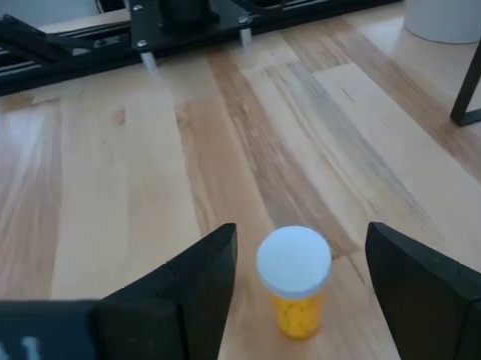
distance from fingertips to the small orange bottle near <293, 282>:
0.6 inches
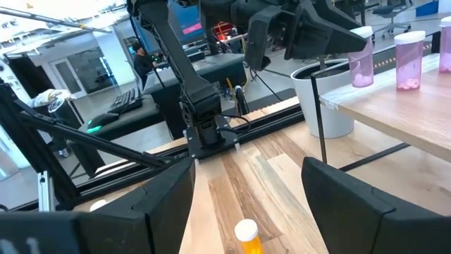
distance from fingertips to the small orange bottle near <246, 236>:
7.1 inches
